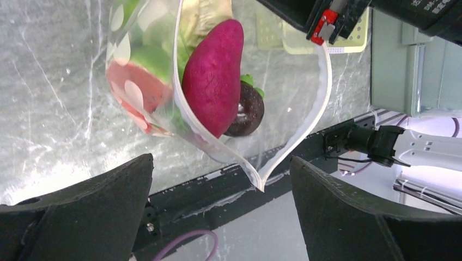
From the spot where the gripper fingertips meet, where is the food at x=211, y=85? I want three numbers in m, along the camera axes x forward, y right, z up.
=> (0.047, -0.010, 0.056)
